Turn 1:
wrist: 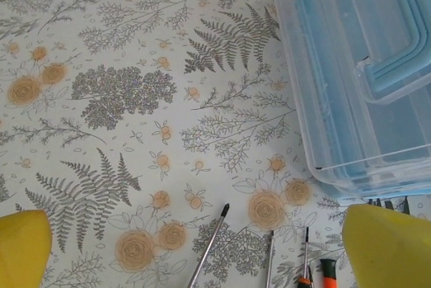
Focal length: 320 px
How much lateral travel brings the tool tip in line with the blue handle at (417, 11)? Right 0.172 m
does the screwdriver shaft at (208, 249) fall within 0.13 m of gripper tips No
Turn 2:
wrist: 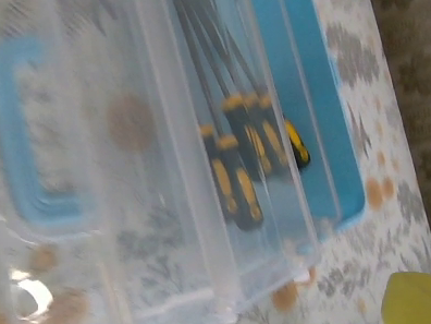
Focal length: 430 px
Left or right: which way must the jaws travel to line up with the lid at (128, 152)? Left
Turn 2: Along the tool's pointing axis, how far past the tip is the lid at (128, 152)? 0.220 m
